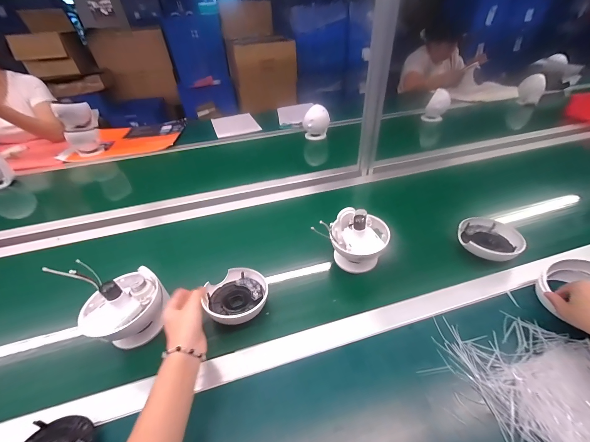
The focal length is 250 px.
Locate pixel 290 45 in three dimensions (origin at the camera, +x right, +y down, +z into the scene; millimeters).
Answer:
(-40, -1467, 2102)

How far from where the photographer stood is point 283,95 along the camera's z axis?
2331mm

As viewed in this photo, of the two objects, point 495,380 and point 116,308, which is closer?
point 495,380

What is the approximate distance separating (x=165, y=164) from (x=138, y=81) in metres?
1.732

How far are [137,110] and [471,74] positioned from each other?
2.585 m

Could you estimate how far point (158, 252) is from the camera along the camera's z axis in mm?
1048

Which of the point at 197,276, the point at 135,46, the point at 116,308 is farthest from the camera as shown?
the point at 135,46

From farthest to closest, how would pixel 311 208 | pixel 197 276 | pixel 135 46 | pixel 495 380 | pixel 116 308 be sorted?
pixel 135 46 → pixel 311 208 → pixel 197 276 → pixel 116 308 → pixel 495 380

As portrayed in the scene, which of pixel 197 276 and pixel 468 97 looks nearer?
pixel 197 276

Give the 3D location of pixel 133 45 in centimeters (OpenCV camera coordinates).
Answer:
(-139.8, -151.8, 217.5)

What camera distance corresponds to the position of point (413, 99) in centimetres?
173.7

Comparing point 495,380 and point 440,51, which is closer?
point 495,380

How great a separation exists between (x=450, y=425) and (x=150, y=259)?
1061 mm

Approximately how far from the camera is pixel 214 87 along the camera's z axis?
2.413 m

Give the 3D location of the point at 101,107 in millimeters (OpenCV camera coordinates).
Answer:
(-1618, -952, 2107)

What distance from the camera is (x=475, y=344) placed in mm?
404

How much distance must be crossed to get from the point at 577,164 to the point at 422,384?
96.6cm

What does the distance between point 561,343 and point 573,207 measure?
1.373ft

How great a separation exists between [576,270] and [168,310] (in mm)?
719

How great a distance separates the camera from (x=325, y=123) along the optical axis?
1103 millimetres

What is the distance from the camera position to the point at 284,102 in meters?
2.361

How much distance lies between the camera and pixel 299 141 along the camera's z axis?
1118mm

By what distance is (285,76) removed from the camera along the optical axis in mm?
2244
